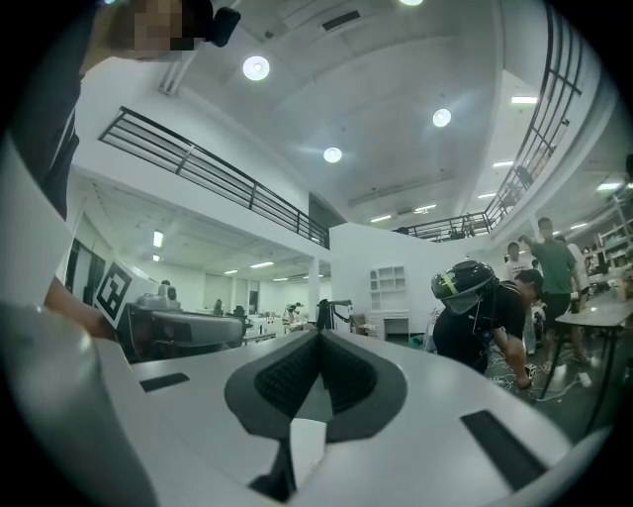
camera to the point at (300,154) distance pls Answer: Maybe 5.53 meters.
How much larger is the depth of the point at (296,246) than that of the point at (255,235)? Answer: The point at (296,246) is farther by 1.14 meters.
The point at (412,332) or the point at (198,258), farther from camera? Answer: The point at (198,258) is further away.
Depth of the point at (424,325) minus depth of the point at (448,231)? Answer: I'd say -2.21 meters.
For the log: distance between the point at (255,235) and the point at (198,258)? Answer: My estimate is 4.29 meters.
